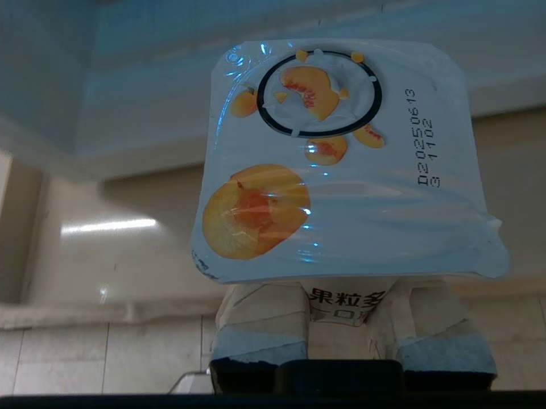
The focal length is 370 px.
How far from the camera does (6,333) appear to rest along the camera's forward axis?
1347 millimetres

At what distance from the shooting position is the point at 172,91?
0.788 ft

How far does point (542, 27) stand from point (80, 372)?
1458mm

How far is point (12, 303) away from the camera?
0.934ft

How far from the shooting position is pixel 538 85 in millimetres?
197

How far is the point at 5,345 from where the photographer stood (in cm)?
133.5

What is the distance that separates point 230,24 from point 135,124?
8.9cm

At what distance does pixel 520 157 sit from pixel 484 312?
37.19 inches

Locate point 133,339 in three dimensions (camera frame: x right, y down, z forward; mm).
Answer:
(-450, 440, 1223)

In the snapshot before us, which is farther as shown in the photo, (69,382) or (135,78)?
(69,382)

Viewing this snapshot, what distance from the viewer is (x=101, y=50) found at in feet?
0.861

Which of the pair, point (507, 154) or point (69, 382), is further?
point (69, 382)

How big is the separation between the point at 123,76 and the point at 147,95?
0.026 meters

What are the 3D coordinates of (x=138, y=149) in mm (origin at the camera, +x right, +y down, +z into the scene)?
(-86, -35, 243)

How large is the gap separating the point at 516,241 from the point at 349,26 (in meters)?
0.166

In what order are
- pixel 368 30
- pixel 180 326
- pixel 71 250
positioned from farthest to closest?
pixel 180 326, pixel 71 250, pixel 368 30

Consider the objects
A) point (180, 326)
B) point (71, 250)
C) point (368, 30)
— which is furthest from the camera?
point (180, 326)

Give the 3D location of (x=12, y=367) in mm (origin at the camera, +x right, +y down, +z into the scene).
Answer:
(-885, 558, 1308)

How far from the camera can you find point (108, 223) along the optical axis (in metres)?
0.288

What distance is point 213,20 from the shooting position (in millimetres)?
248

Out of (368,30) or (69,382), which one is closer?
(368,30)

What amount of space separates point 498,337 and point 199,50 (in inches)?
43.15

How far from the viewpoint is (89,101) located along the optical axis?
253 mm
